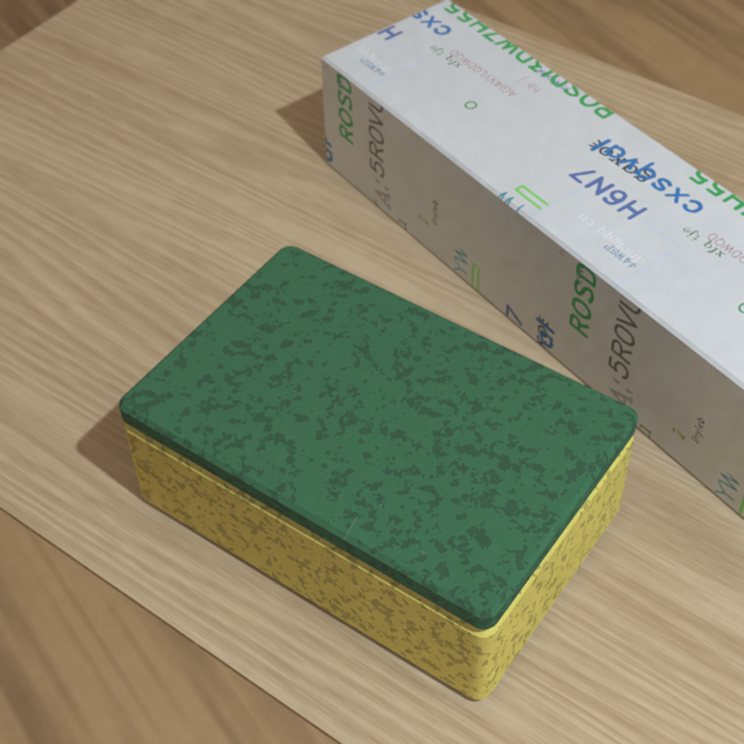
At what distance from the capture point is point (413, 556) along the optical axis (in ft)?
0.828

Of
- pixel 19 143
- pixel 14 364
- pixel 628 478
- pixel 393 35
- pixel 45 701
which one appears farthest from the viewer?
pixel 19 143

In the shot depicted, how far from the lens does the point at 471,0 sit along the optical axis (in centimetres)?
44.3

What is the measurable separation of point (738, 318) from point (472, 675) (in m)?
0.098

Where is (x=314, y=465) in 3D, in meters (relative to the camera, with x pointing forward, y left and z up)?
(0.267, 0.012, -0.019)

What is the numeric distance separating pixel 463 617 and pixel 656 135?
19.7 centimetres

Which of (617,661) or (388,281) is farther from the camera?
(388,281)

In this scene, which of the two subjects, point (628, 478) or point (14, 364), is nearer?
point (628, 478)

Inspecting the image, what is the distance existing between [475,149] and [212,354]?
90 millimetres

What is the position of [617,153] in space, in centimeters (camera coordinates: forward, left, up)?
(32.6, -6.1, 5.5)

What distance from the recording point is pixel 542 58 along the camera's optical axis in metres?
0.418

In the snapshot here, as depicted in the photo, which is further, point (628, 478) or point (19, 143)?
point (19, 143)

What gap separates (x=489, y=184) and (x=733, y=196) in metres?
0.059

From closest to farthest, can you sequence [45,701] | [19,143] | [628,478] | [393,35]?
[45,701], [628,478], [393,35], [19,143]

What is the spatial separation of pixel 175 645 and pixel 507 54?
0.593ft

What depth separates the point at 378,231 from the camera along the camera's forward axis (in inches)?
14.38

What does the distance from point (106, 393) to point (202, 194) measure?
3.04 inches

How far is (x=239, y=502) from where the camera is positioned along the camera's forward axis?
10.79 inches

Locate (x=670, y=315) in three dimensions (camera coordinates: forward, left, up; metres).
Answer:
(0.289, -0.066, 0.012)

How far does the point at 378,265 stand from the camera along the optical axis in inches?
14.02

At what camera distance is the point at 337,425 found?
27.4cm

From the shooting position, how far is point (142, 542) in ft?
0.977

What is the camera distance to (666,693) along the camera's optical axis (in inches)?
10.64
